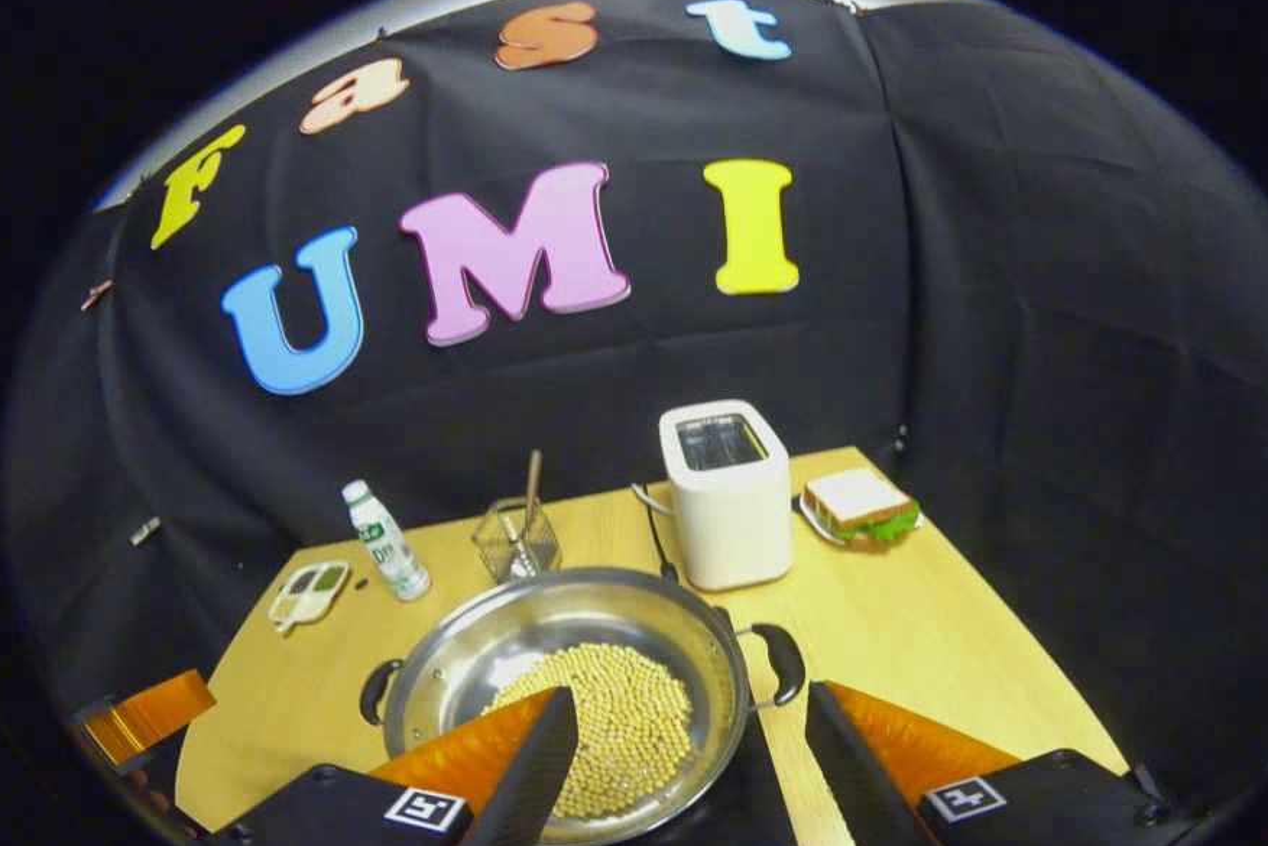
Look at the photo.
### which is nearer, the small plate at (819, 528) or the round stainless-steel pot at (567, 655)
The round stainless-steel pot

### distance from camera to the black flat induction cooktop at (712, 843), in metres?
About 0.224 m

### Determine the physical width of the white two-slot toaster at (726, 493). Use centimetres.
About 12.0 cm

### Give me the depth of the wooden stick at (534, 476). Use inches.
About 23.3 in

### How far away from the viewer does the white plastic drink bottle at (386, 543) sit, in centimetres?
About 53.3 cm

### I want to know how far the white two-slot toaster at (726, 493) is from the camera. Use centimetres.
About 44.0 cm

